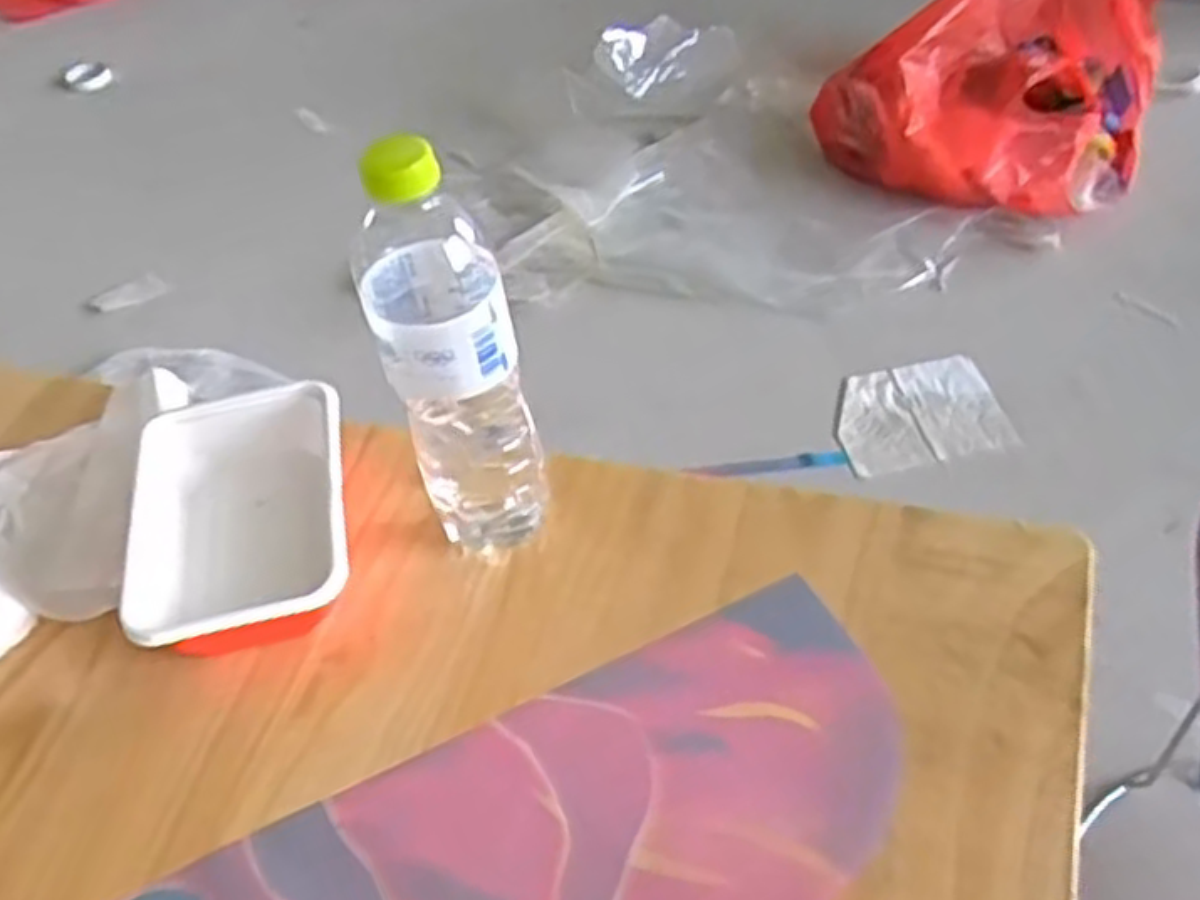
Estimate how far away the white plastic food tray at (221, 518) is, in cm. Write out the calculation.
Edge pixels: (233, 396), (233, 650)
Actual span ≈ 14.4 cm
Span in pixels = 650 − 396 = 254 px
Focal length ≈ 1100 px
Depth = focal length × actual span / span in pixels = 1100 × 14.4 / 254 = 62.4 cm
